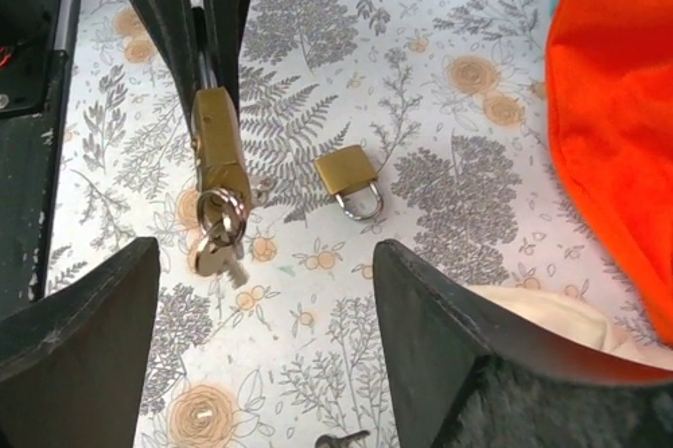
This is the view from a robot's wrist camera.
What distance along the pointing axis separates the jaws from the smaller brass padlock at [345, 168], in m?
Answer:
Still 0.193 m.
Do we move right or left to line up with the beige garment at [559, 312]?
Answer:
I'm going with right.
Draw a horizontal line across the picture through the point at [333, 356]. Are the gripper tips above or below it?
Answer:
The gripper tips appear above the point at [333, 356] in the picture.
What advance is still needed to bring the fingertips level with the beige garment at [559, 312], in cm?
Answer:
Close to 5.7 cm.
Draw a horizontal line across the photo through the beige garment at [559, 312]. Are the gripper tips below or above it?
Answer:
The gripper tips appear above the beige garment at [559, 312] in the photo.
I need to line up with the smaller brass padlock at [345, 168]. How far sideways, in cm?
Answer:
Roughly 5.5 cm right for the smaller brass padlock at [345, 168].
